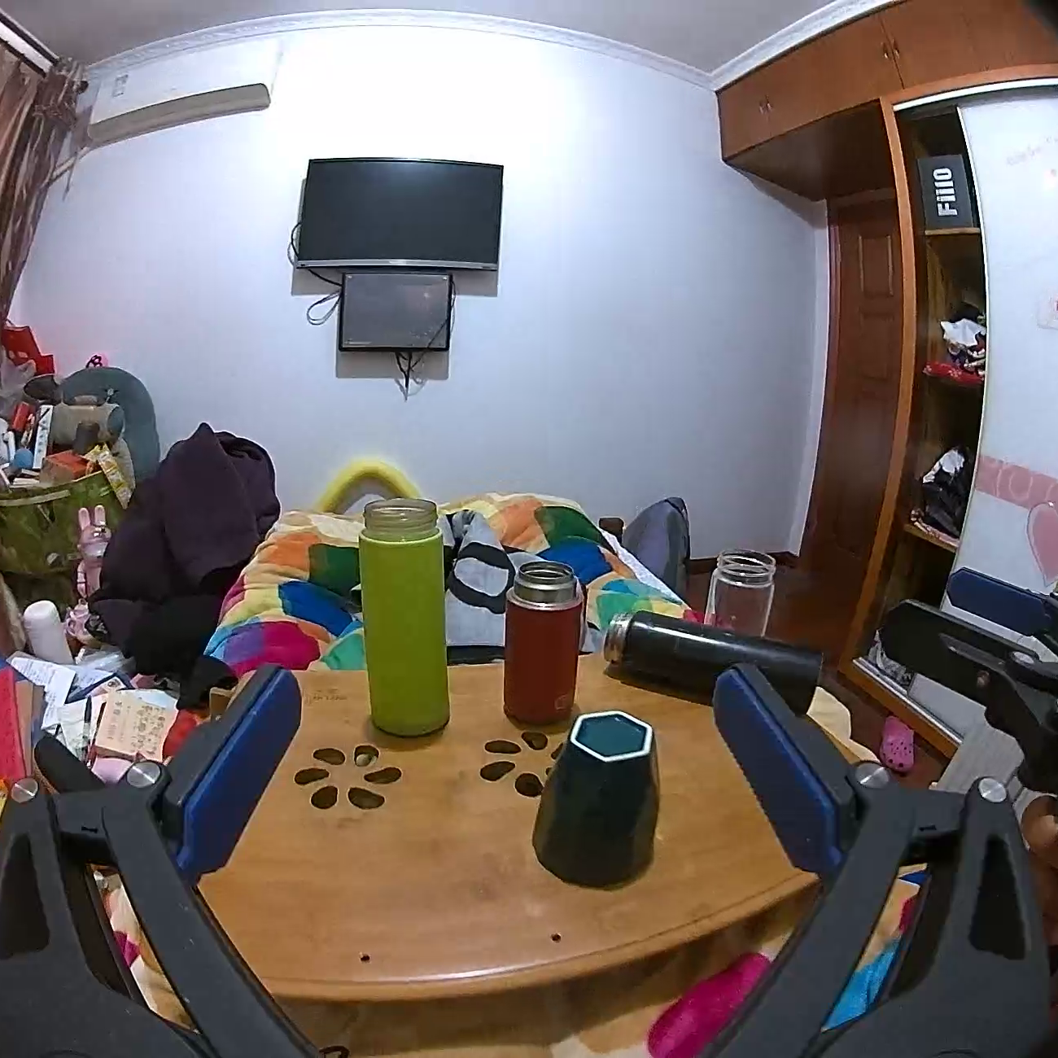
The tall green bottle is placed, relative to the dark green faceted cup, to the left in this shot.
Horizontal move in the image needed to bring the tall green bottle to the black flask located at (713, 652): right.
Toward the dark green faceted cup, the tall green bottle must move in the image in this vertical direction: down.
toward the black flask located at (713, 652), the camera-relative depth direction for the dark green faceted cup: farther
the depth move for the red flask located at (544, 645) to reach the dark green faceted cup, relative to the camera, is closer
